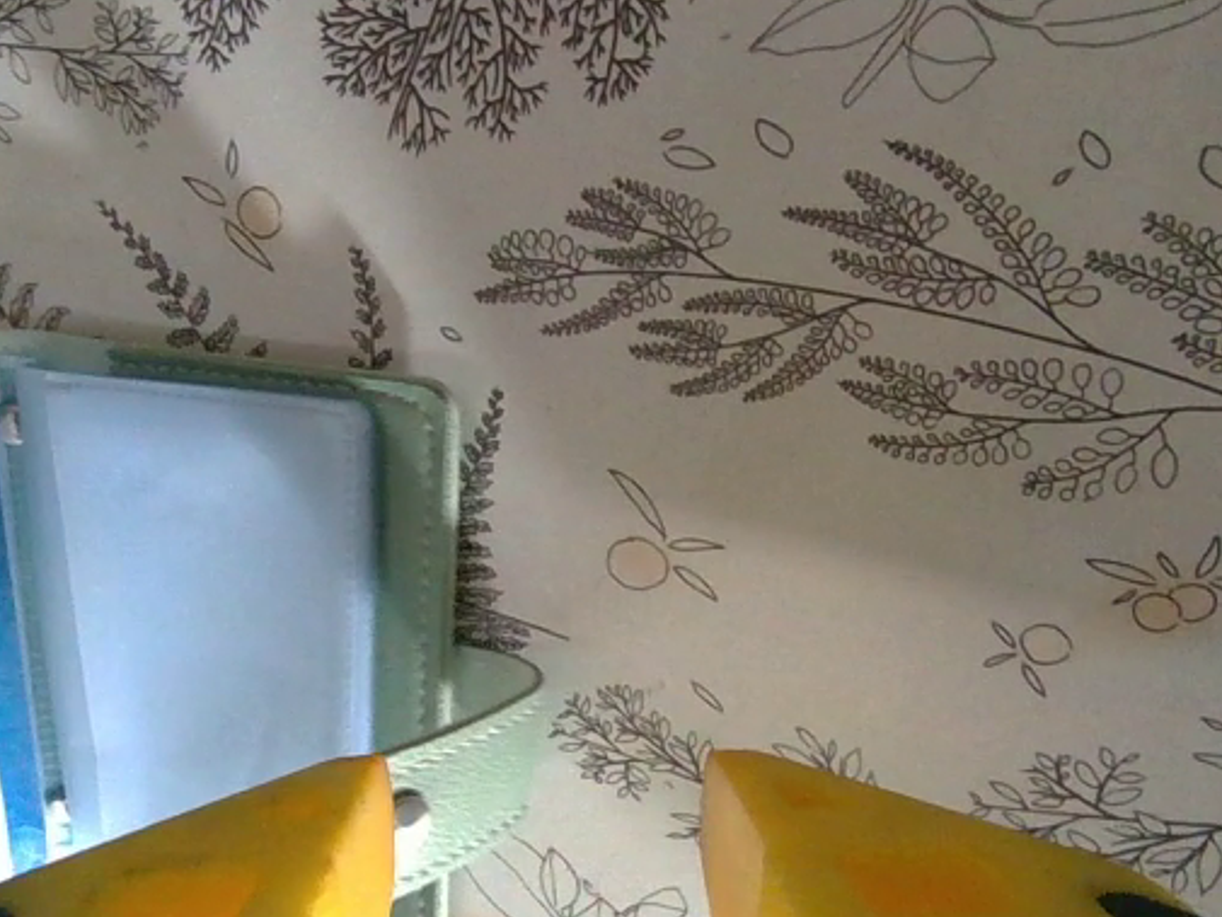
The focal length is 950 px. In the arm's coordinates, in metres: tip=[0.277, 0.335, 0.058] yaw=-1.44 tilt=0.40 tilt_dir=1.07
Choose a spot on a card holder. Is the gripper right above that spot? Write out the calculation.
Card holder: pixel (204, 540)
Going straight down, the gripper lands at: (644, 633)
Offset right in the image: about -0.060 m
Offset up in the image: about 0.014 m
Image right, in the arm's axes = (cos(yaw), sin(yaw)) = (cos(-1.44), sin(-1.44)) = (0.130, -0.991)
Image up, in the arm's axes = (-sin(yaw), cos(yaw)) = (0.991, 0.130)
Move = offset right * image right + offset up * image up = -0.060 * (0.130, -0.991) + 0.014 * (0.991, 0.130) = (0.006, 0.061) m
New position = tip + move = (0.277, 0.335) + (0.006, 0.061) = (0.283, 0.396) m
Length of the move = sqrt(0.006^2 + 0.061^2) = 0.061 m
Lined up (within 0.02 m)? 0.061 >= 0.02, so no
